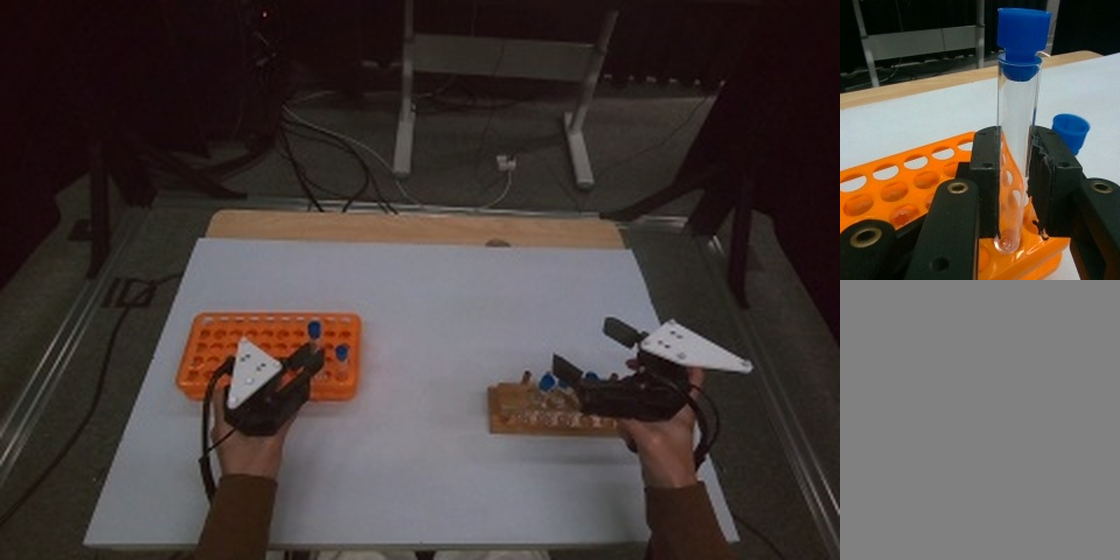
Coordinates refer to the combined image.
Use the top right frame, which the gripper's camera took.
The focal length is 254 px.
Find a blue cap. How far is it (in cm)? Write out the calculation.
Position in the image: (1023, 35)
Opposite edges: (998, 37), (1047, 37)
Size in the image = 1047 − 998 = 49 px
Real size ≈ 1.2 cm
Distance = focal length × real size / size in the image = 254 × 1.2 / 49 = 6.2 cm
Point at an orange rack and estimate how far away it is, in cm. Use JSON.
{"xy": [861, 204], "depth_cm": 16.4}
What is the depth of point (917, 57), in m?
2.148
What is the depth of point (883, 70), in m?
1.994
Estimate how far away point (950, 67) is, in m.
2.169
